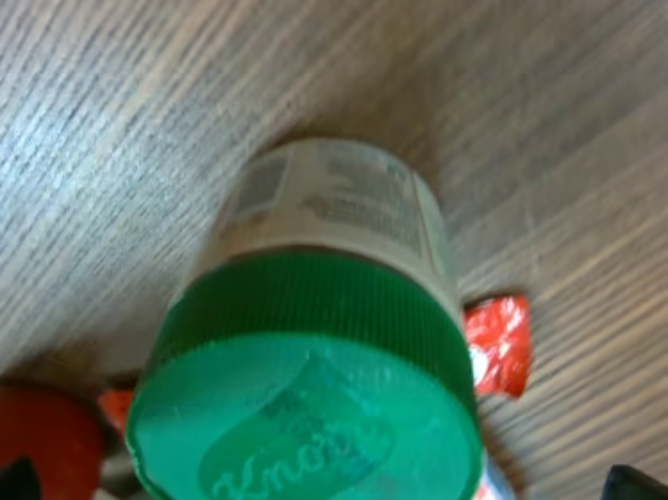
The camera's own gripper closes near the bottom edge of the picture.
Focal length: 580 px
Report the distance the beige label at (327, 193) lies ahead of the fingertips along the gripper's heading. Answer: Only counting the approach direction, the beige label at (327, 193) is forward of the fingertip plane by 1.8 inches.
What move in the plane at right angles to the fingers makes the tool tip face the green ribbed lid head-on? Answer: To face the green ribbed lid head-on, the hand should translate 0.1 inches left and 0.2 inches up.
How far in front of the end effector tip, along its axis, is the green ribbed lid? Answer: The approach-axis offset between the TCP and the green ribbed lid is 0.3 inches.
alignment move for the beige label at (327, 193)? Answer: The horizontal and vertical correction to target the beige label at (327, 193) is 0.1 inches right and 1.5 inches up.
